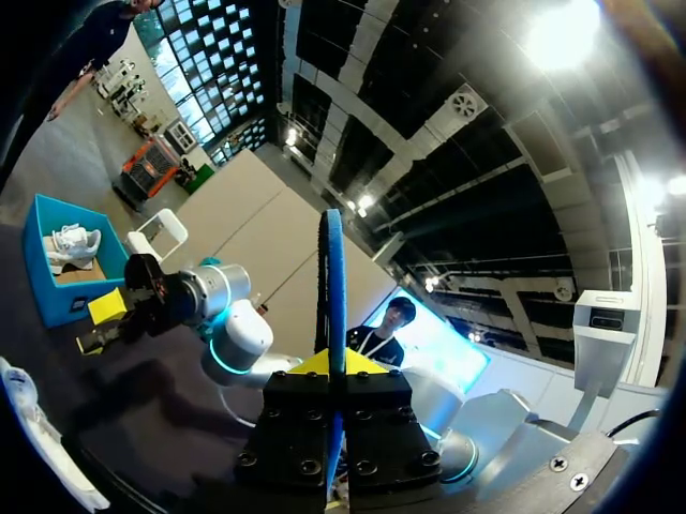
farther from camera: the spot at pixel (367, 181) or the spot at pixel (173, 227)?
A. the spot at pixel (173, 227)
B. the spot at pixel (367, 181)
B
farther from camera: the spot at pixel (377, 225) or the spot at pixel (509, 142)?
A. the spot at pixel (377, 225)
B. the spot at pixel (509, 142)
A
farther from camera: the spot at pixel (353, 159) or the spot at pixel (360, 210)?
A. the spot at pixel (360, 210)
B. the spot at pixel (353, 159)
A
